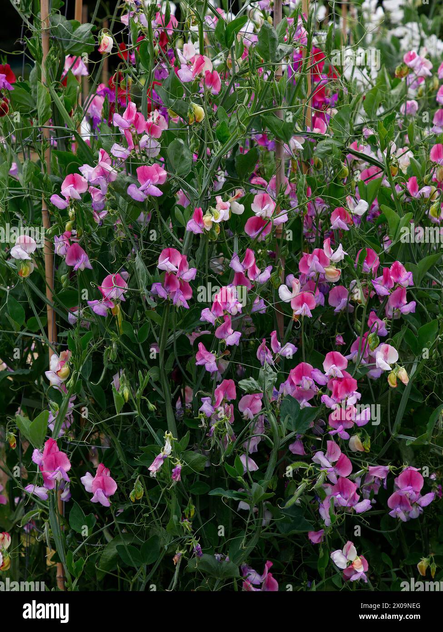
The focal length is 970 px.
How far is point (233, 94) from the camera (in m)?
0.82
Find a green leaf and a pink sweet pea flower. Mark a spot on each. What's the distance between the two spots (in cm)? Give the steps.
Green leaf: pixel (213, 567), depth ~ 77.9 cm
Pink sweet pea flower: pixel (52, 463), depth ~ 76.9 cm
Difference in the image plane ~ 15.3 cm
Depth difference = 77.9 - 76.9 = 1.0 cm
Straight-line distance = sqrt(difference in the image plane**2 + depth difference**2) = sqrt(15.3**2 + 1.0**2) = 15.3 cm
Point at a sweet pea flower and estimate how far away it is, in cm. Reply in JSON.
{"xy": [409, 495], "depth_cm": 80.6}
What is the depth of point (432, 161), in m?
0.86
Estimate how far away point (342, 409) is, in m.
0.78
